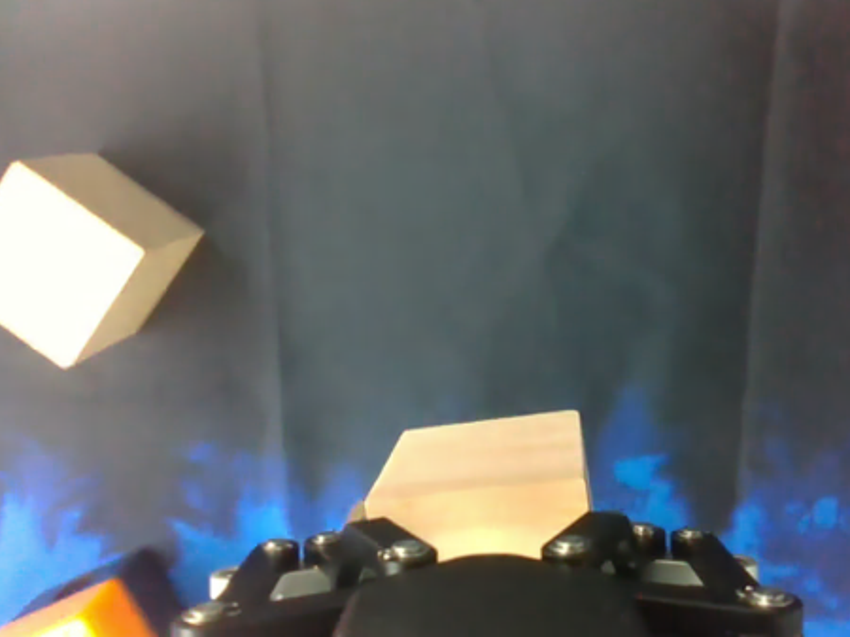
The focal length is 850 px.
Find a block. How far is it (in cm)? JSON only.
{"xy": [76, 248], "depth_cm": 32.8}
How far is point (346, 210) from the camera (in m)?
0.377
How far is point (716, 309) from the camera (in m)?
0.377
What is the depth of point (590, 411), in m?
0.392
